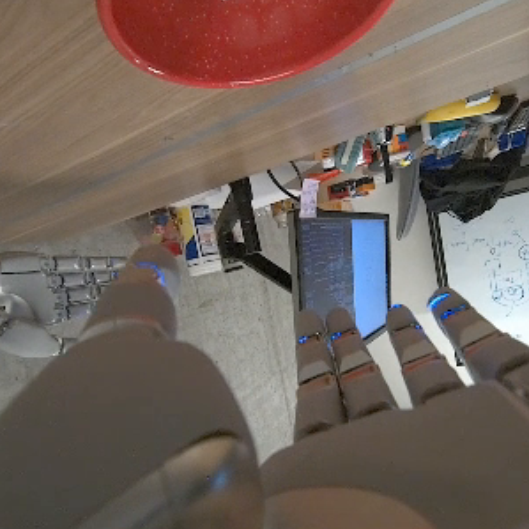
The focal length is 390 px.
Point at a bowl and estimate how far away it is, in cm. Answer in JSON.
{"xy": [243, 18], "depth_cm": 26.4}
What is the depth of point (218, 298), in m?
1.636
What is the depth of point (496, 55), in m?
0.481
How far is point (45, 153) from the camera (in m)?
0.472
